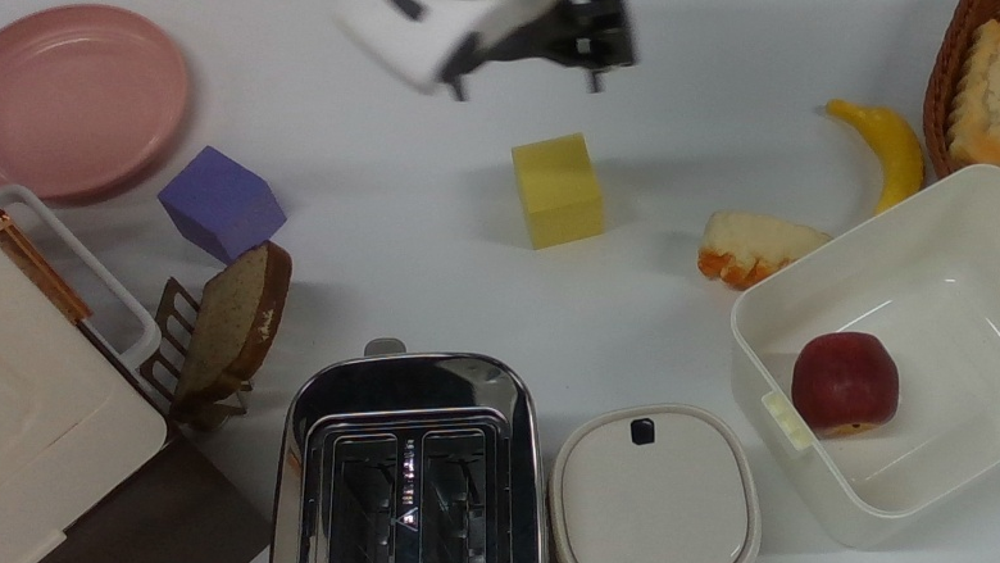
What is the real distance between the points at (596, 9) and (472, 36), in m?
0.12
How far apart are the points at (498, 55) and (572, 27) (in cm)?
5.7
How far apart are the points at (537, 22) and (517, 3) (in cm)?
4.9
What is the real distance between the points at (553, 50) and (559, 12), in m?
0.05
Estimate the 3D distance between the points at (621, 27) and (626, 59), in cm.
3.6
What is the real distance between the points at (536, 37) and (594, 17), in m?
0.05
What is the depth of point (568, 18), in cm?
69.0
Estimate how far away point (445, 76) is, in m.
0.74
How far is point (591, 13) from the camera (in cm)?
68.8
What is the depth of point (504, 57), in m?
0.66
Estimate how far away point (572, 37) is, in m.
0.72
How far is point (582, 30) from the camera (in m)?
0.73
